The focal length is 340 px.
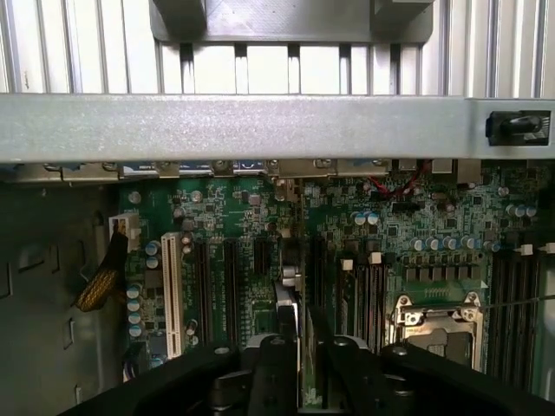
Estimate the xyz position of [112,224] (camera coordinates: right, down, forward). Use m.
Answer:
(-0.102, 0.008, 0.210)

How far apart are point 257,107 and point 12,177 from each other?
3.91 inches

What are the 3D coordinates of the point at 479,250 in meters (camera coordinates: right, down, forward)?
(0.155, 0.029, 0.260)

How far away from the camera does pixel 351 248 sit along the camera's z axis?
24.7 cm

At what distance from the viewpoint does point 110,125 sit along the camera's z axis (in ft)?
0.277

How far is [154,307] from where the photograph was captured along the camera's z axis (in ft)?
0.787

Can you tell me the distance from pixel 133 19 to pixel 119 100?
7.82 inches

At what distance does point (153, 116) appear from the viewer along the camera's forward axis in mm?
85

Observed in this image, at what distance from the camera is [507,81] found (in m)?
0.267

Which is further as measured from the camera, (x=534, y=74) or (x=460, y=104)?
(x=534, y=74)

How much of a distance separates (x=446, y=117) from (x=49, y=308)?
0.186 m

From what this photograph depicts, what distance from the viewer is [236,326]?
9.69 inches

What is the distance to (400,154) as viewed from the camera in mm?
93

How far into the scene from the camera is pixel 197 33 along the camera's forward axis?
240 mm

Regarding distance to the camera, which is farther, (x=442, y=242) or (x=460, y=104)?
(x=442, y=242)

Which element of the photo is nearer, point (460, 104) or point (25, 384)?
point (460, 104)

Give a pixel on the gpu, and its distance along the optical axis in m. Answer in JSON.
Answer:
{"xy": [286, 299], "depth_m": 0.193}

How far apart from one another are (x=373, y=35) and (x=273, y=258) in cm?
18.0
